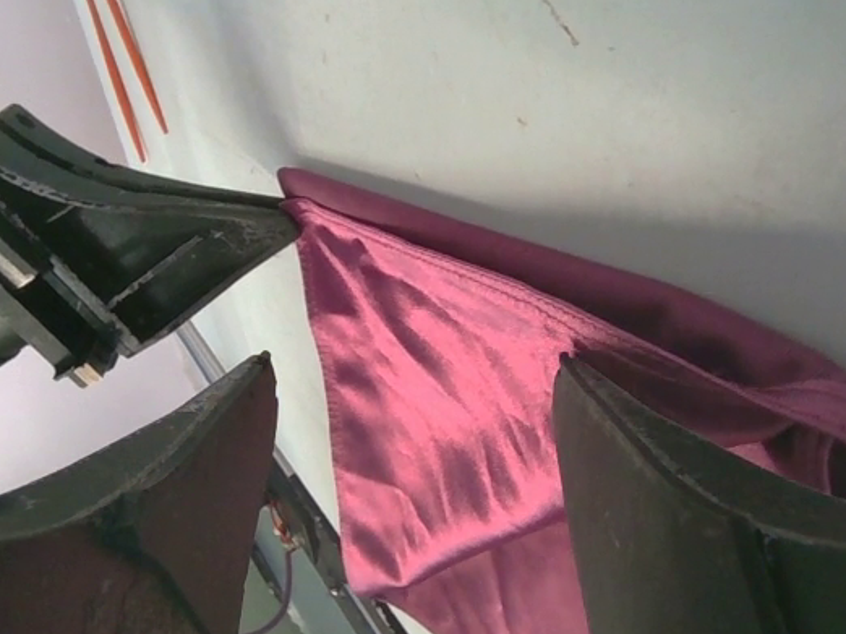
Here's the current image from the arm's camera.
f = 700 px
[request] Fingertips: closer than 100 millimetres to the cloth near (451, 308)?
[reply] Yes
